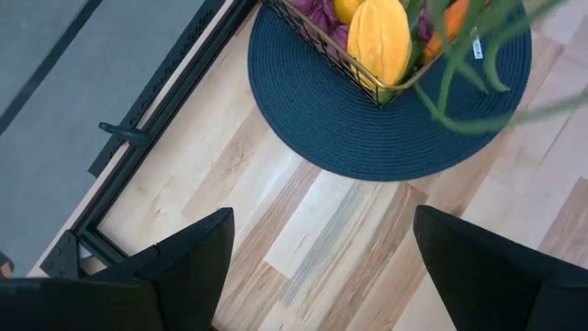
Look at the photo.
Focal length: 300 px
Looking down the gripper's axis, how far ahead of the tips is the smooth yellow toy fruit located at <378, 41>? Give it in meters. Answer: 0.249 meters
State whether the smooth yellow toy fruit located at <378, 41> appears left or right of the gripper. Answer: Right
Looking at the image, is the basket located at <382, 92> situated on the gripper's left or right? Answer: Right
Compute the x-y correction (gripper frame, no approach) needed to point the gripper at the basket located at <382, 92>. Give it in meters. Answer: Right 0.085 meters; up 0.022 meters
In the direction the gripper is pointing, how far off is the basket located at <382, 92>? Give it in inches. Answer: 9.7 inches
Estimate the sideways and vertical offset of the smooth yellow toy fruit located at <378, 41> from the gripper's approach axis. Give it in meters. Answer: Right 0.077 meters; up 0.075 meters
